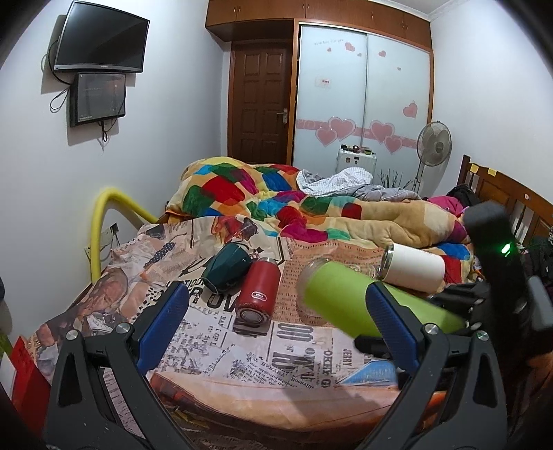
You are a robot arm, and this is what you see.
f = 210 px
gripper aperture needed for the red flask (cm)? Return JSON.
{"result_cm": 5.7}
